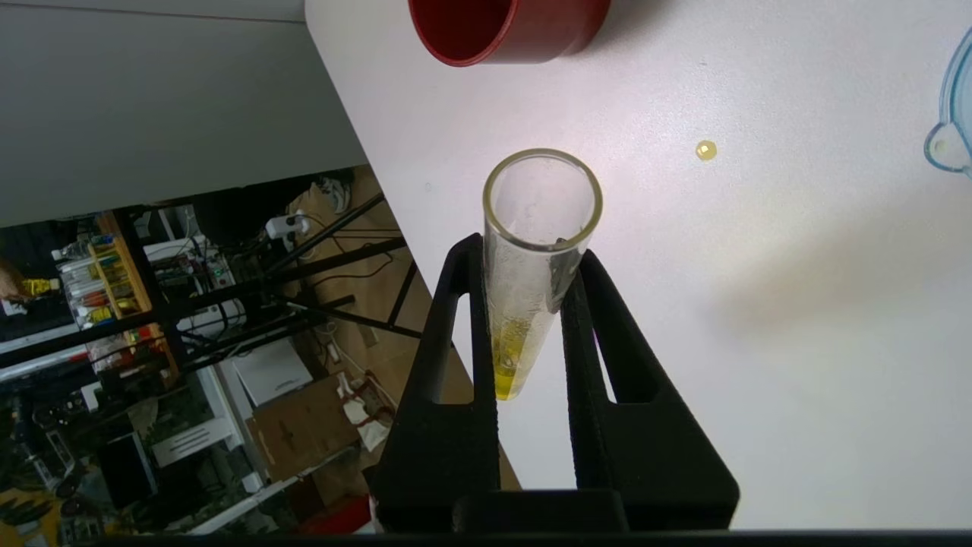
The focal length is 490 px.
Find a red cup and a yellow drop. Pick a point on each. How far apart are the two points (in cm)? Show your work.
Red cup: at (474, 31), depth ≈ 28.4 cm
Yellow drop: at (707, 147), depth ≈ 26.8 cm
Gap in the image plane ≈ 14.7 cm
Depth gap = 28.4 - 26.8 = 1.6 cm
Total distance = √(gap in the image plane² + depth gap²) = √(14.7² + 1.6²) = 14.8 cm
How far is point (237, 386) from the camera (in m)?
2.47
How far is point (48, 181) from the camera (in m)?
0.59
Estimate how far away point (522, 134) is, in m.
0.35
